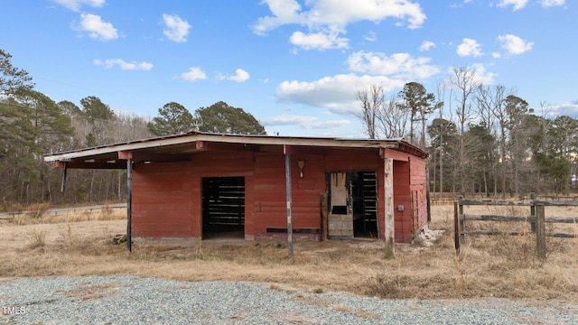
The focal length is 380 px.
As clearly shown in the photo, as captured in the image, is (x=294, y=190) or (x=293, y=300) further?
(x=294, y=190)

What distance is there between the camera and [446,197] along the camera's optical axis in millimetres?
35656

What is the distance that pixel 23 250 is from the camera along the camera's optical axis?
9.59 meters

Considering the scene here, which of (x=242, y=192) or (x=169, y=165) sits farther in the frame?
(x=242, y=192)

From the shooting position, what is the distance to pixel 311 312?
14.0 ft

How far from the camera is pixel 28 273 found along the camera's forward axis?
23.2 feet

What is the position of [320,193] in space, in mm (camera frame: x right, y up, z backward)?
(803, -803, -9914)

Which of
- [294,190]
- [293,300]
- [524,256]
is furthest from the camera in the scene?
[294,190]

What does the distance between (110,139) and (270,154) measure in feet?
118

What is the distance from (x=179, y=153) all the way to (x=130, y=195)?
1.97 m

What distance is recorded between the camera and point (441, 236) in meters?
11.0

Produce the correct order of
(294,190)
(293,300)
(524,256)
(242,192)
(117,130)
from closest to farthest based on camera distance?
(293,300)
(524,256)
(294,190)
(242,192)
(117,130)

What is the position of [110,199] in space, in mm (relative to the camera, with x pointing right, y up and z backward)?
(-18300, -3753, -39469)

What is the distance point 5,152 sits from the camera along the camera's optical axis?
92.0ft

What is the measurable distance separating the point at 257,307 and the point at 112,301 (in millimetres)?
1962

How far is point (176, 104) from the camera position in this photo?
3966 centimetres

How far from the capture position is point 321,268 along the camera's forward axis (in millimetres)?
6688

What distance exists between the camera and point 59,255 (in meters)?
8.59

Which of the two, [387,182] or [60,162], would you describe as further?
[60,162]

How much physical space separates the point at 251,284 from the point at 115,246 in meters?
6.20

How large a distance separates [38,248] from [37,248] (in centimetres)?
4

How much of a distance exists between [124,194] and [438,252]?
39.2m

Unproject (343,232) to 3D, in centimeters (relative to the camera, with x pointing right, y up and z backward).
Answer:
(140, -180, -989)
